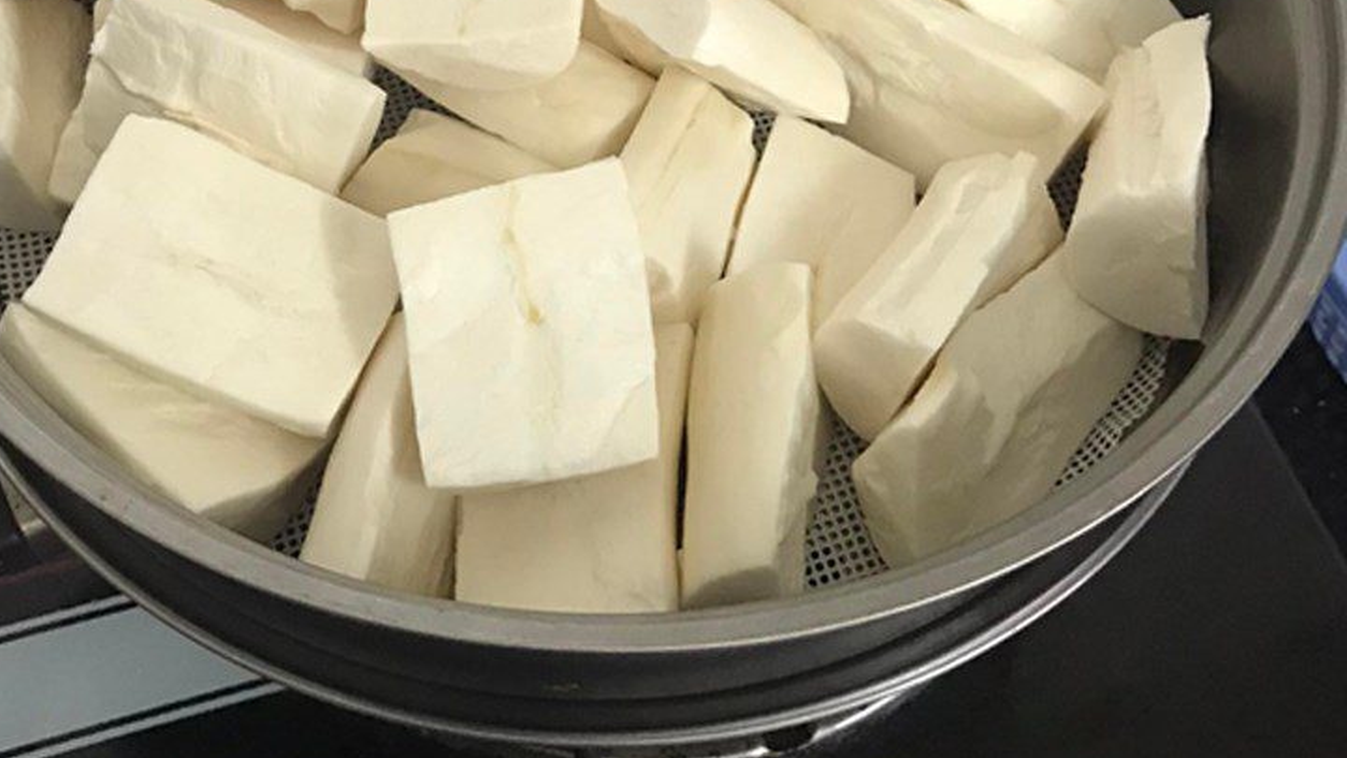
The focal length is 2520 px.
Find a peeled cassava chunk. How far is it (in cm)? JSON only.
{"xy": [221, 274], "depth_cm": 51.3}
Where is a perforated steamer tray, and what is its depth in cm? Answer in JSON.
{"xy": [839, 502], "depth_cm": 53.8}
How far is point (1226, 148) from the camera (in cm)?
56.0
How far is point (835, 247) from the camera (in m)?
0.547
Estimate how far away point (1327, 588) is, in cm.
57.1
